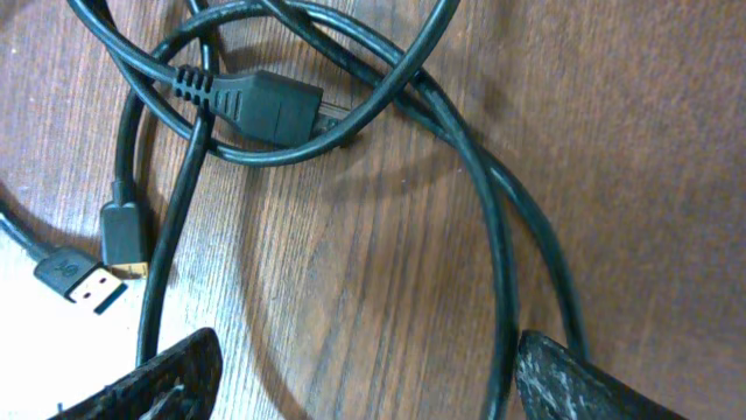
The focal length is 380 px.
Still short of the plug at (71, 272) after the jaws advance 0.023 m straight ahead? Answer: Yep
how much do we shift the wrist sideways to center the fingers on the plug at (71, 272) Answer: Looks like 10.3 cm left.
